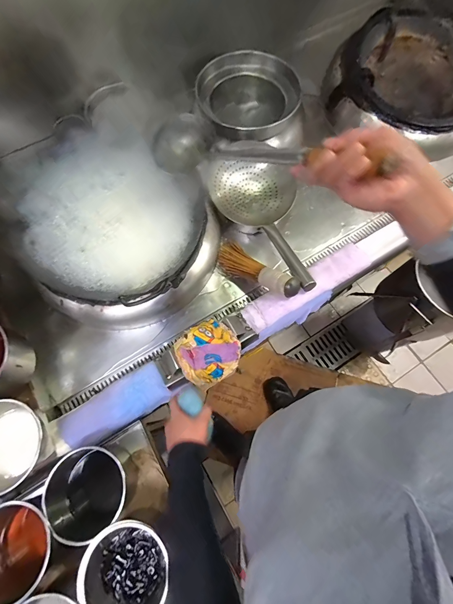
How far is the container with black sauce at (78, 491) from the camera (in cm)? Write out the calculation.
Edges: (84, 447), (83, 546)
Real size ≈ 21.1 cm
Size in pixels = √((84 - 83)² + (546 - 447)²) = 99 px
Focal length ≈ 280 px
Depth = focal length × real size / size in pixels = 280 × 21.1 / 99 = 59.7 cm
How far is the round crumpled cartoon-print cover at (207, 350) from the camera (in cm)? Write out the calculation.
Edges: (182, 373), (237, 337)
Real size ≈ 15.6 cm
Size in pixels = √((237 - 182)² + (373 - 337)²) = 66 px
Depth = focal length × real size / size in pixels = 280 × 15.6 / 66 = 66.2 cm
